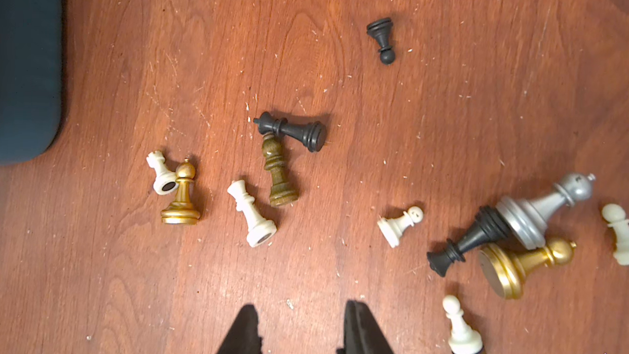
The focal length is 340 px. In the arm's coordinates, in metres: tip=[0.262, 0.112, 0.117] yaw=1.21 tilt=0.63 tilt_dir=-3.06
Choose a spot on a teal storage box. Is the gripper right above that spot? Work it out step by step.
Teal storage box: pixel (9, 43)
Where the gripper would land: (365, 245)
Error right in the image ≈ -0.247 m
Error up in the image ≈ 0.122 m
Image right, in the arm's axes = (cos(yaw), sin(yaw)) = (cos(1.21), sin(1.21)) = (0.353, 0.936)
Image up, in the arm's axes = (-sin(yaw), cos(yaw)) = (-0.936, 0.353)
Move = error right * image right + error up * image up = -0.247 * (0.353, 0.936) + 0.122 * (-0.936, 0.353) = (-0.201, -0.188) m
New position = tip + move = (0.262, 0.112) + (-0.201, -0.188) = (0.061, -0.076) m
Distance to move = sqrt((-0.201)^2 + (-0.188)^2) = 0.275 m
Lined up (within 0.02 m)? 0.275 >= 0.02, so no
